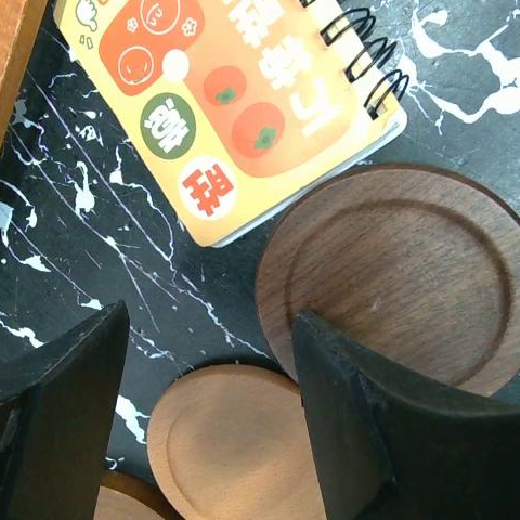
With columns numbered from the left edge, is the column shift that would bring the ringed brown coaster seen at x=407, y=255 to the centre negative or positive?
Negative
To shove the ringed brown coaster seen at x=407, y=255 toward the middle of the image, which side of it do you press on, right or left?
Right
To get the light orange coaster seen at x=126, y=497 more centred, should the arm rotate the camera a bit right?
No
